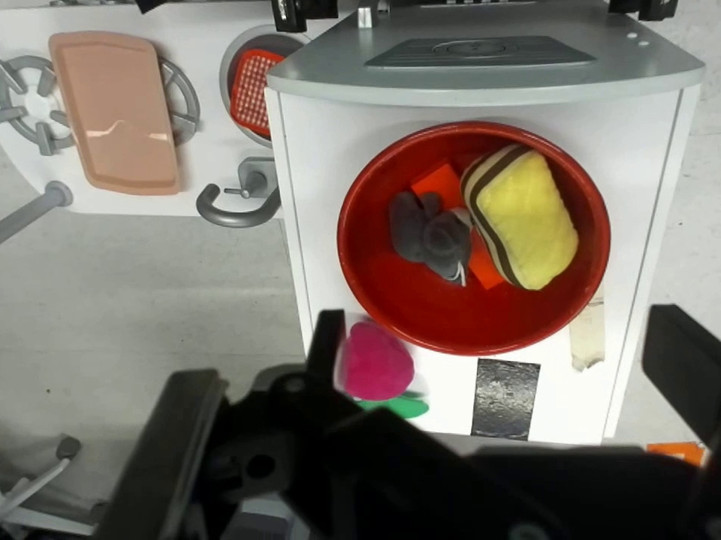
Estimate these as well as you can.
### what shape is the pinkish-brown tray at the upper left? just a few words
rectangle with rounded corners

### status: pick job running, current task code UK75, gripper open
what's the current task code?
the current task code is UK75.

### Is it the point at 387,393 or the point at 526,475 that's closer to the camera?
point at 526,475

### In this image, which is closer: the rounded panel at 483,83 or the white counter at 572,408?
rounded panel

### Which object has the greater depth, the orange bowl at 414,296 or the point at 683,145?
orange bowl at 414,296

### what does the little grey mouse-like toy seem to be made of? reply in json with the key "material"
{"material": "soft plush fabric"}

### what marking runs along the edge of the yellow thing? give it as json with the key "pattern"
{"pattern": "brown and cream stripes"}

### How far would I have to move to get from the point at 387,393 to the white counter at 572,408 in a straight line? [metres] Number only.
0.153

